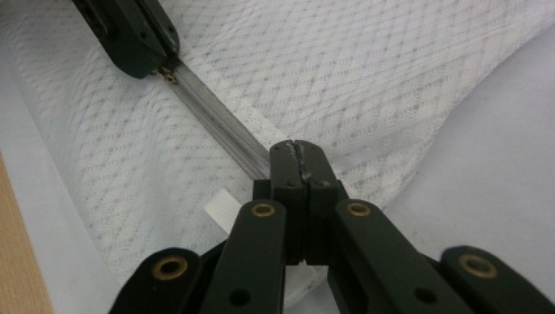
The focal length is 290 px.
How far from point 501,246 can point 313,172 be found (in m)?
0.07

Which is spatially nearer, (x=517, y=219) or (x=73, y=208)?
(x=517, y=219)

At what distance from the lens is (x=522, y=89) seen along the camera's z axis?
0.11 metres

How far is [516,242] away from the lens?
92 millimetres

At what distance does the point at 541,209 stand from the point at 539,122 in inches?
1.37

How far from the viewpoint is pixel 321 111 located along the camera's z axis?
0.365 ft

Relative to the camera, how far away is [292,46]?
14.1cm

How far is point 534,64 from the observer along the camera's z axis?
0.384 feet

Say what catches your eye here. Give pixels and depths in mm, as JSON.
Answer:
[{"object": "white tag", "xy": [220, 211], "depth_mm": 83}, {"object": "zipper", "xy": [216, 123], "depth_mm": 118}]

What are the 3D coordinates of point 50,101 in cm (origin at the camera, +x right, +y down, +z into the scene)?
(-13.2, -3.2, 16.4)

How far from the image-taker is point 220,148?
11.2 centimetres

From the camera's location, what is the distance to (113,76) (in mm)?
156

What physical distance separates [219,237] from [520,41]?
0.483ft

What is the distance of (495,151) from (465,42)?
0.174ft

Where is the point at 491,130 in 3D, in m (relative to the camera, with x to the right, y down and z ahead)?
(0.083, -0.010, 0.109)

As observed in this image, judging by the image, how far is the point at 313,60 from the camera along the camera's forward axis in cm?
13.1

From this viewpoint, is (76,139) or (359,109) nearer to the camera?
(359,109)
